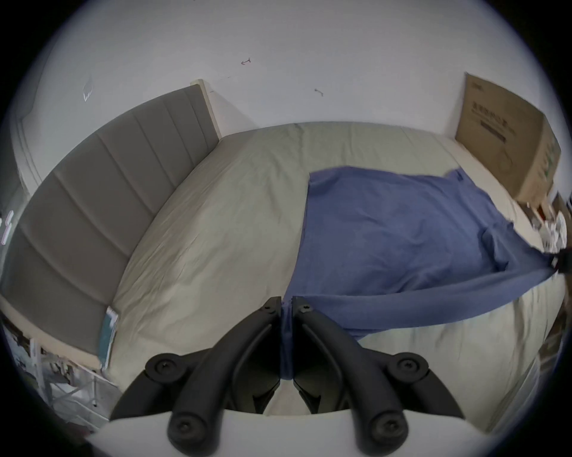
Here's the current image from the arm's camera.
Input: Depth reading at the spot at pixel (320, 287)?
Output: 236mm
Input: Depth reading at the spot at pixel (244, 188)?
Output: 442mm
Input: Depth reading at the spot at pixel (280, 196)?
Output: 396mm
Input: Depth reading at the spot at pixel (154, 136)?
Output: 409mm
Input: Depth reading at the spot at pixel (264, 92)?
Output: 671mm
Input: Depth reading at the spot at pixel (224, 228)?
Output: 357mm
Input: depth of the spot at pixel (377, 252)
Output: 249mm
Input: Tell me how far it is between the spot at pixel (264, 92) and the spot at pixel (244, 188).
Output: 629mm
